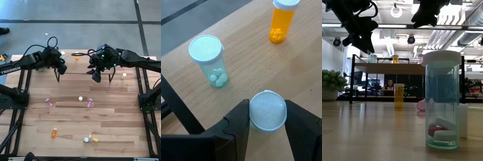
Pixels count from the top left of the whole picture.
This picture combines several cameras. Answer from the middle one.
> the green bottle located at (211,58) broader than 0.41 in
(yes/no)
Yes.
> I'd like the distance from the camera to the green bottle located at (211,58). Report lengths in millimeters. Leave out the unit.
112
